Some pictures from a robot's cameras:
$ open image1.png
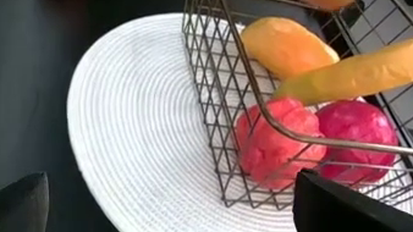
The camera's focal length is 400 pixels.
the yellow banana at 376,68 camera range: 0.37 m
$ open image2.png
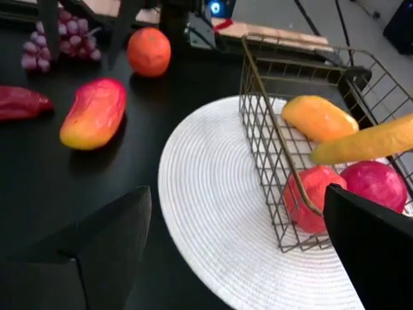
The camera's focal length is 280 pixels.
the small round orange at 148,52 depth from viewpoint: 0.43 m
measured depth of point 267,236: 0.32 m
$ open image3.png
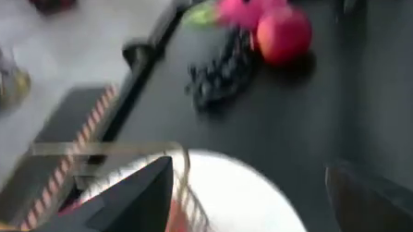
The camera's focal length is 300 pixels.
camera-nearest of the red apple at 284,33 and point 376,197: Point 376,197
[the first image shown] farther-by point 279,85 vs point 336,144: 0.23 m
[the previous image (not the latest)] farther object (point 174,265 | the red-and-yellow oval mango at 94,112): The red-and-yellow oval mango at 94,112
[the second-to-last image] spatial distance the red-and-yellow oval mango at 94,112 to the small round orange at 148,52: 0.15 m
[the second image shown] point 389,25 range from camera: 2.85 m
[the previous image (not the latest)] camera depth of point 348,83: 0.56 m
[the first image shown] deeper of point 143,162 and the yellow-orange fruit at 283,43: The yellow-orange fruit at 283,43
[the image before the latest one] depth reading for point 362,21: 3.13 m
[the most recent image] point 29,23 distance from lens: 3.53 m
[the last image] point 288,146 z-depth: 0.36 m
